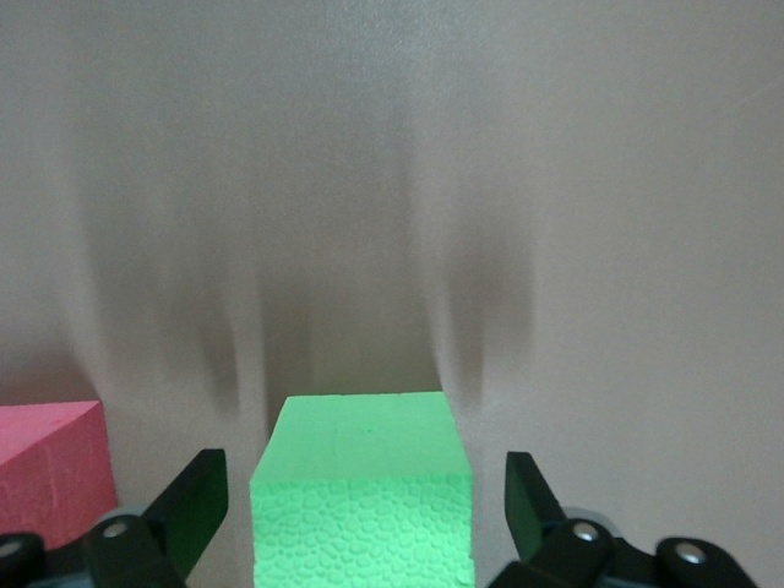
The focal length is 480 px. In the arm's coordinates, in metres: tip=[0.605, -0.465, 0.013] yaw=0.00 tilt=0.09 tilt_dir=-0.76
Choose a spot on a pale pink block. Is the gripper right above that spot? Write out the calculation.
Pale pink block: pixel (55, 466)
Spot straight below the gripper: (366, 478)
Gap right in the picture ≈ -0.098 m
Gap up in the picture ≈ 0.013 m
Picture right, in the arm's axes = (cos(yaw), sin(yaw)) = (cos(0.00), sin(0.00)) = (1.000, 0.000)
Picture up, in the arm's axes = (-sin(yaw), cos(yaw)) = (0.000, 1.000)
Move = gap right * picture right + gap up * picture up = -0.098 * (1.000, 0.000) + 0.013 * (0.000, 1.000) = (-0.098, 0.013) m
Target = tip + move = (0.605, -0.465) + (-0.098, 0.013) = (0.507, -0.452) m
Length of the move = sqrt((-0.098)^2 + 0.013^2) = 0.099 m
Lined up (within 0.02 m)? 0.099 >= 0.02, so no
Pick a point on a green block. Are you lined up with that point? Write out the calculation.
Green block: pixel (360, 483)
Spot straight below the gripper: (366, 478)
Gap right in the picture ≈ 0.000 m
Gap up in the picture ≈ 0.025 m
Picture right, in the arm's axes = (cos(yaw), sin(yaw)) = (cos(0.00), sin(0.00)) = (1.000, 0.000)
Picture up, in the arm's axes = (-sin(yaw), cos(yaw)) = (0.000, 1.000)
Move = gap right * picture right + gap up * picture up = 0.000 * (1.000, 0.000) + 0.025 * (0.000, 1.000) = (0.000, 0.025) m
Target = tip + move = (0.605, -0.465) + (0.000, 0.025) = (0.605, -0.440) m
Length of the move = sqrt(0.000^2 + 0.025^2) = 0.025 m
Lined up (within 0.02 m)? 0.025 >= 0.02, so no
